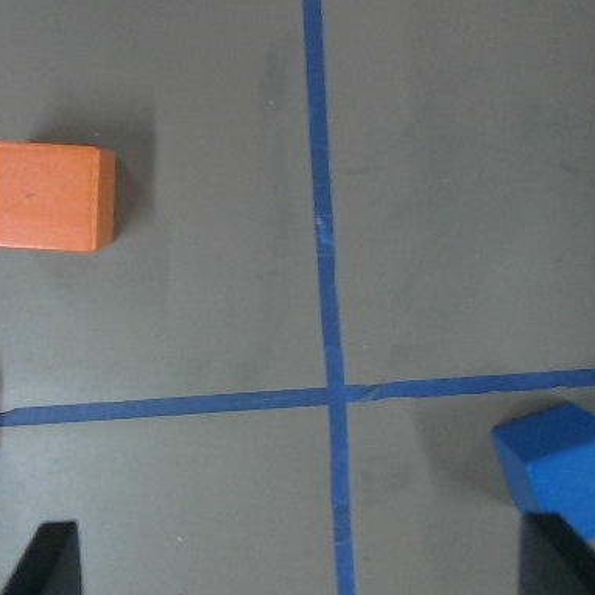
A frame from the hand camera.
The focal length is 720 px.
Input: Tell me if the fingertips are on the left or right side of the blue block @ x=566, y=460 as seen in the image.
Output: left
Input: Would going 100 millimetres forward take the gripper's fingertips beyond the blue block @ x=566, y=460?
Output: No.
